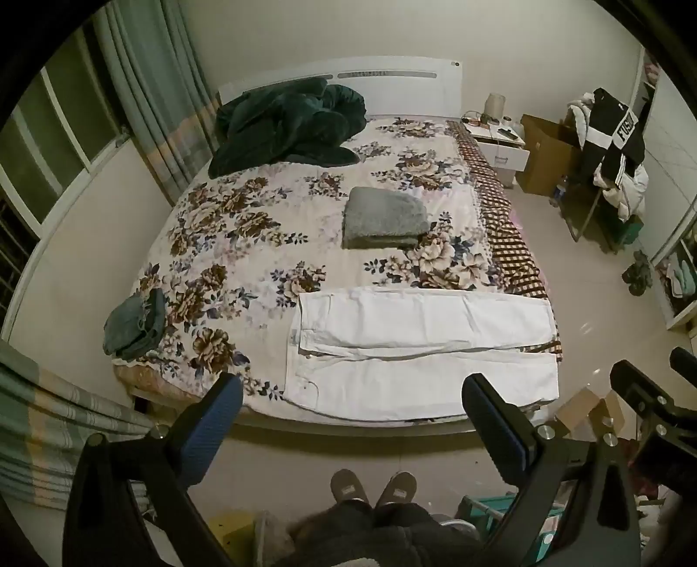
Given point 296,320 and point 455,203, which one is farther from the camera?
point 455,203

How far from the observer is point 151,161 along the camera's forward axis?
3.775ft

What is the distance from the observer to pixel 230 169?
51.64 inches

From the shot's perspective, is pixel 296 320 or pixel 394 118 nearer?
pixel 296 320

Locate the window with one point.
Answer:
(52, 144)

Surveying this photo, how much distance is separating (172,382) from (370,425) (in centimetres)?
67.6

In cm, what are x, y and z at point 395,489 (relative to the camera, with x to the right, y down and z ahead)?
(19.2, 79.8, 88.2)

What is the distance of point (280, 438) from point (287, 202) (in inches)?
41.49

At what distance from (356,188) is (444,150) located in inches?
27.89

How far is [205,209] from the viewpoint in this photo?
1163mm

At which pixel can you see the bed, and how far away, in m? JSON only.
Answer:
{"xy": [244, 244], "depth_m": 0.982}

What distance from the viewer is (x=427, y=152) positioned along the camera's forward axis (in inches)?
49.65

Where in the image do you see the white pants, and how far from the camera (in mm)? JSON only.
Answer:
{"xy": [427, 349], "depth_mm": 722}

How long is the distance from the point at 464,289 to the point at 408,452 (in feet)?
2.378

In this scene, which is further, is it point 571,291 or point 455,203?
point 571,291

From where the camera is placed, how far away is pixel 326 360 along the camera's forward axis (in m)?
0.753

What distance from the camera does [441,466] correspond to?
36.50 inches

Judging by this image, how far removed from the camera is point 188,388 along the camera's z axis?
0.727m

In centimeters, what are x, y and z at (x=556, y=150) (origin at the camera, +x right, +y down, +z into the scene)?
(155.9, -110.2, 132.2)

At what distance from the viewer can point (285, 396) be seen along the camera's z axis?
70.1cm
